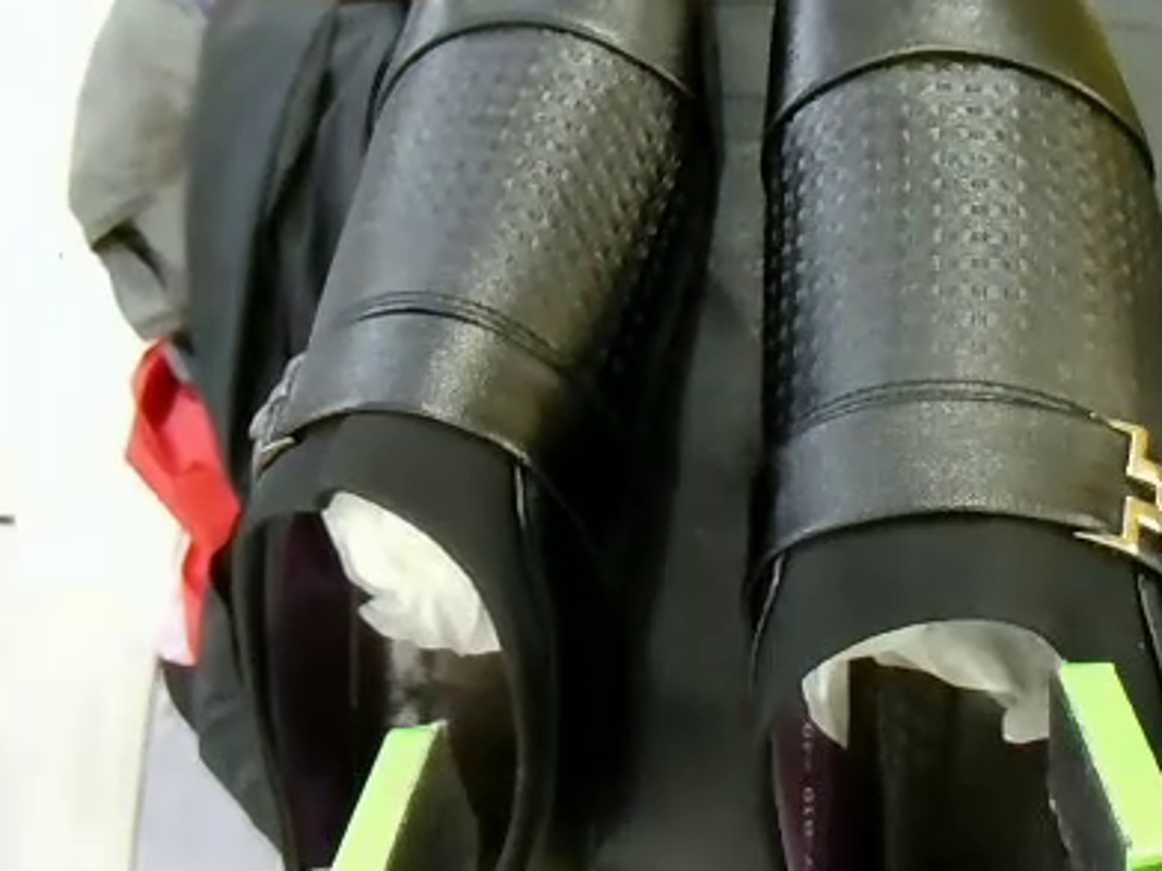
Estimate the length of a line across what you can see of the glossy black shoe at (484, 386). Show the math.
True span ~ 7.4 cm
Edge pixels: (303, 354), (654, 416)
Span in pixels = sqrt((654 - 303)**2 + (416 - 354)**2) = 356 px
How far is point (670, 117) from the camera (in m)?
0.227
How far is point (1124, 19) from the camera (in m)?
0.234
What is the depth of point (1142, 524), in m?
0.165
